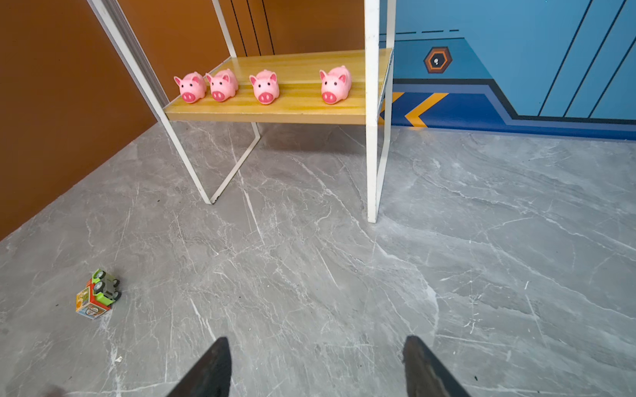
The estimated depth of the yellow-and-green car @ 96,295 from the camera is 0.330 m.
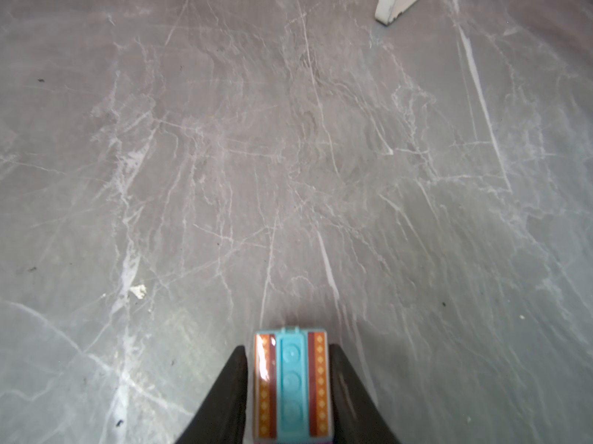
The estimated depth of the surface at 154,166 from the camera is 0.138 m.
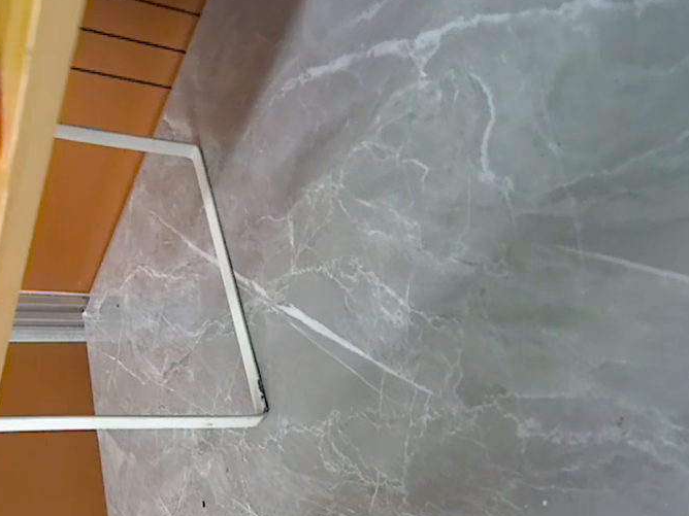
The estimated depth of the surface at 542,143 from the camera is 0.250 m.
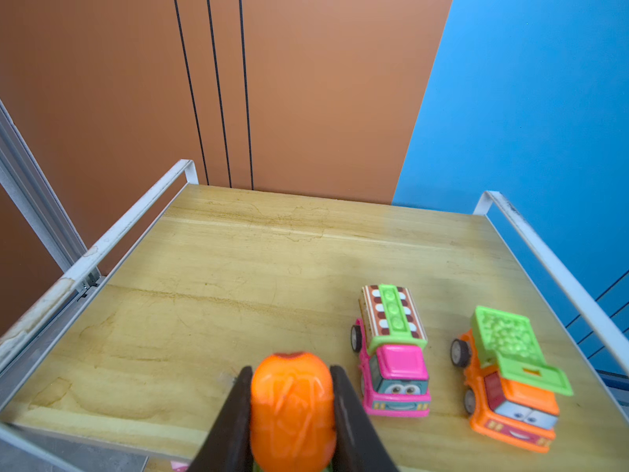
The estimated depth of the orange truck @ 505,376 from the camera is 0.116 m.
